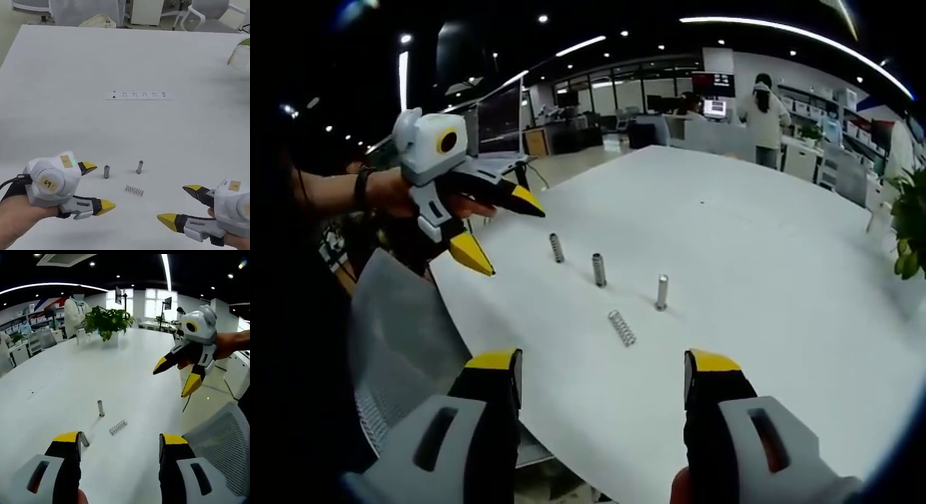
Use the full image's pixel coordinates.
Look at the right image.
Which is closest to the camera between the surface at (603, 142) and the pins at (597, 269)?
The pins at (597, 269).
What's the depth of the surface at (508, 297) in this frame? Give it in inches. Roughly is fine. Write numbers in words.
Fourteen inches.
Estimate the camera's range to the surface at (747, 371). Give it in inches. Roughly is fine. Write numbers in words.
Eight inches.
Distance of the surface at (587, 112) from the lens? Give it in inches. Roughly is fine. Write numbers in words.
One hundred eighty-eight inches.
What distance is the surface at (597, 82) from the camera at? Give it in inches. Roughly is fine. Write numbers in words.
One hundred seventy-nine inches.
